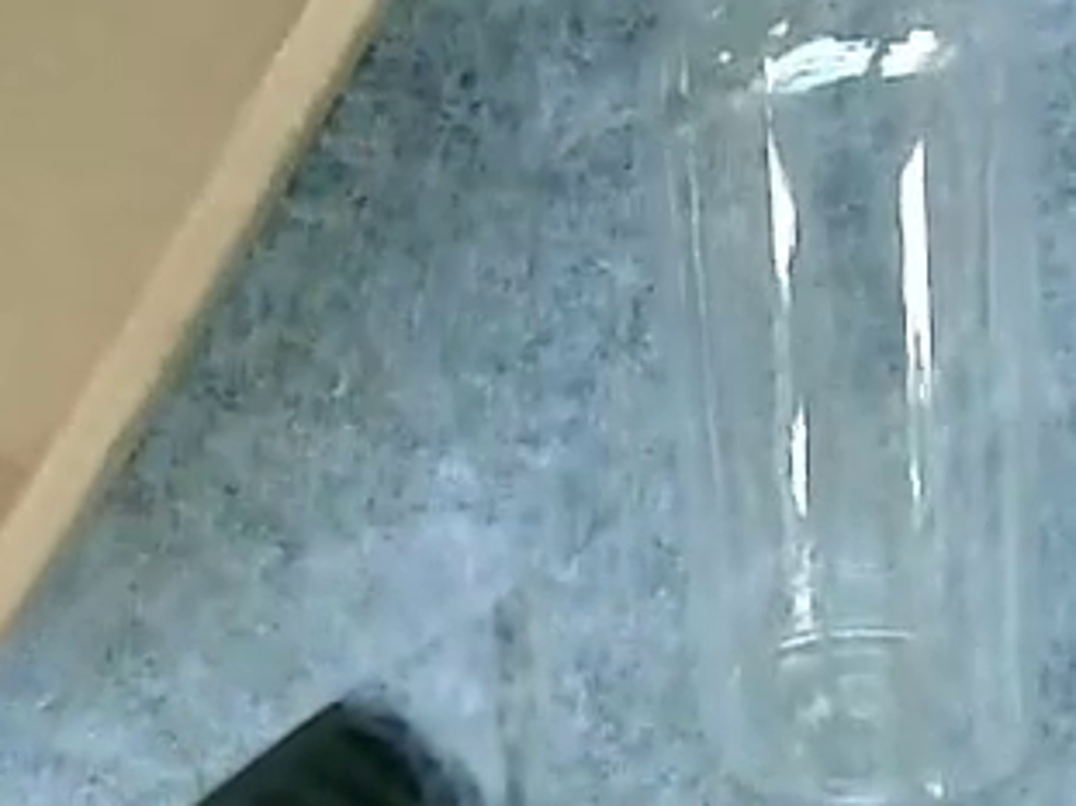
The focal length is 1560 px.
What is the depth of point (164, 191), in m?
0.193
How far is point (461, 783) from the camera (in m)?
0.111
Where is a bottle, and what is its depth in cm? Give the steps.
Pixel: (845, 157)
Endpoints: (670, 294), (1033, 282)
Size in pixels = sqrt((1033 - 670)^2 + (294 - 282)^2) = 363 px
Real size ≈ 4.5 cm
Depth = focal length * real size / size in pixels = 1560 * 4.5 / 363 = 19.3 cm
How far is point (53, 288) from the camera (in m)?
0.199
